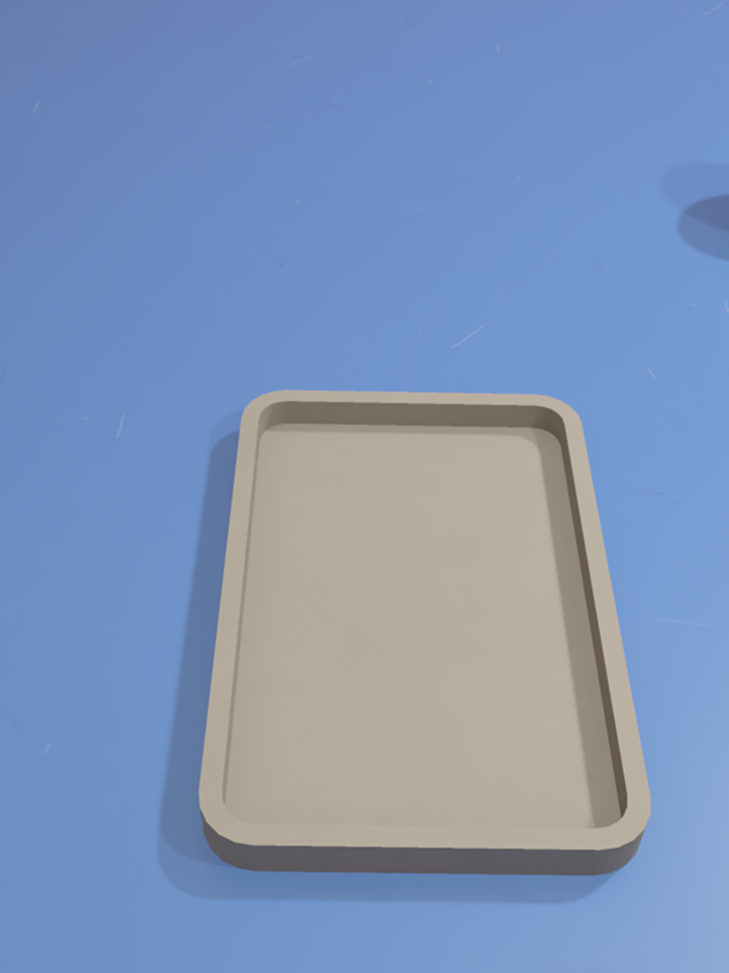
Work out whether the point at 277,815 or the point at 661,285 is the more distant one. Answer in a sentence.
Given the point at 277,815 and the point at 661,285, the farther one from the lens is the point at 661,285.
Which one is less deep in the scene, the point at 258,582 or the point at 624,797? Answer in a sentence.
Of the point at 258,582 and the point at 624,797, nearest the camera position is the point at 624,797.
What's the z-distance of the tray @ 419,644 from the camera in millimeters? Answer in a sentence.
Looking through the camera, the tray @ 419,644 is about 394 millimeters away.
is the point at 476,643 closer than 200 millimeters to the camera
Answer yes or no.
no
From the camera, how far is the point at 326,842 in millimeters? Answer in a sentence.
The image puts the point at 326,842 at a depth of 331 millimeters.
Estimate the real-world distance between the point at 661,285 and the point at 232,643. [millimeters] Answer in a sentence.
The direct distance between the point at 661,285 and the point at 232,643 works out to 276 millimeters.
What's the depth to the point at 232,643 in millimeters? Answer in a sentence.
Measured from the camera, the point at 232,643 is 378 millimeters away.
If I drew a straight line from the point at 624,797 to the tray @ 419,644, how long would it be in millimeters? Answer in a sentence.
The point at 624,797 and the tray @ 419,644 are 82 millimeters apart.
